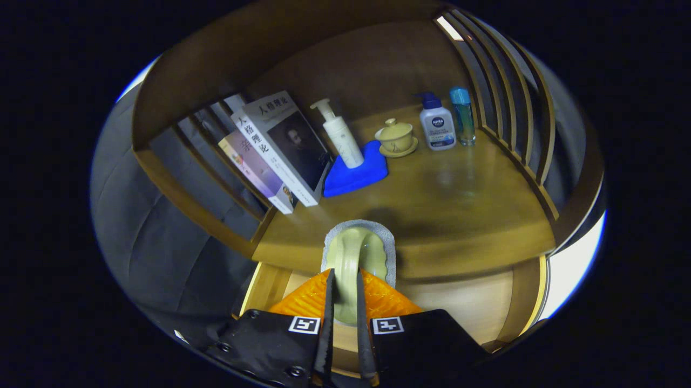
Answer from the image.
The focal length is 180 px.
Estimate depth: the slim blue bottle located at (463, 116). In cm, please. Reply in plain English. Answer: The distance from the camera to the slim blue bottle located at (463, 116) is 23.3cm.
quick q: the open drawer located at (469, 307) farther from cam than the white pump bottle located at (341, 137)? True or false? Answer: False.
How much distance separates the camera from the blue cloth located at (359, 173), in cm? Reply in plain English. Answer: The distance between the lens and the blue cloth located at (359, 173) is 33.5cm.
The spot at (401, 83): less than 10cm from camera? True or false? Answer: False.
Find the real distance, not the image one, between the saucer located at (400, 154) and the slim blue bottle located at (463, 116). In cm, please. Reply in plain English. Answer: The saucer located at (400, 154) and the slim blue bottle located at (463, 116) are 16.0cm apart.
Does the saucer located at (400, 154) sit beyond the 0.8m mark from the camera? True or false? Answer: False.
